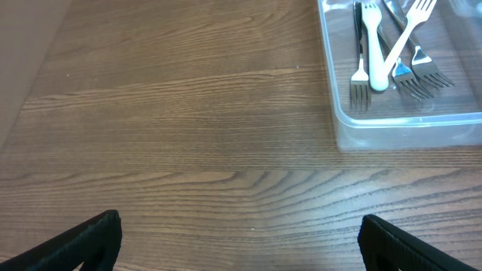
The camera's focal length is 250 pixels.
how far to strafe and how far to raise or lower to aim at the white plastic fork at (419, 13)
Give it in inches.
10.0 to the right and 3.0 up
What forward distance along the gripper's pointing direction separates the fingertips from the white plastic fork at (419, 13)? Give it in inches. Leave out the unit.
12.5
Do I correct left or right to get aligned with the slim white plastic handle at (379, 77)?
right
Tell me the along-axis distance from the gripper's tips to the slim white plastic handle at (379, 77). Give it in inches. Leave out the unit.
9.9
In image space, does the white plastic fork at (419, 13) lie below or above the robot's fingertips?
above
